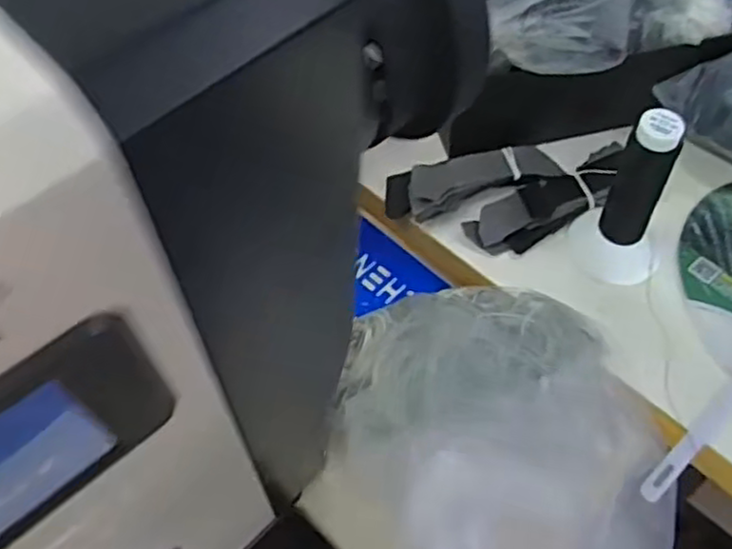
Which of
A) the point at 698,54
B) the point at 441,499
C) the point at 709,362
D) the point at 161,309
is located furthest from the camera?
the point at 698,54

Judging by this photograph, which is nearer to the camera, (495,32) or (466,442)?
(466,442)

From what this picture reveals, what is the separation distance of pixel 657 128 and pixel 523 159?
0.523 feet

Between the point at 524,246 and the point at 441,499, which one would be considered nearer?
the point at 441,499

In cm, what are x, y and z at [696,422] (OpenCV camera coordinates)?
(22.9, 10.3, 47.7)

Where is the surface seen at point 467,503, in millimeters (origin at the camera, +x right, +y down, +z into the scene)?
(59, 132, 412)

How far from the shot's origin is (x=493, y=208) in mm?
573

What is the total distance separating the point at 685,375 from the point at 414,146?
0.946 feet

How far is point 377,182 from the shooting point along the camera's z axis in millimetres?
617

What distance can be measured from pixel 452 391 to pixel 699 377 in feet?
0.623

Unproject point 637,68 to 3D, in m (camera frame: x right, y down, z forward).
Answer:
(0.235, -0.178, 0.588)

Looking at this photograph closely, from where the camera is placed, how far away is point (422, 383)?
454 mm

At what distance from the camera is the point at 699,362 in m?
0.497

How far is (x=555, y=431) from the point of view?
0.455 metres

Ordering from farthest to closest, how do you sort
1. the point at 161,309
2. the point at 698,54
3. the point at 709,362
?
the point at 698,54, the point at 709,362, the point at 161,309

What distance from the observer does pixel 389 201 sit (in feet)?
1.962

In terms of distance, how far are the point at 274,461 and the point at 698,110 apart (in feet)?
1.446

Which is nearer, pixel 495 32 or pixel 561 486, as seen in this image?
pixel 561 486

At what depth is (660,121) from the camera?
1.475 ft

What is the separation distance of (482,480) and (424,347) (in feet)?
0.319

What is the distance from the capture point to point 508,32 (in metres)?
0.509

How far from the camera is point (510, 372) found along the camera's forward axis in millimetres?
469

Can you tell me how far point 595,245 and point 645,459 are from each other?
0.174m
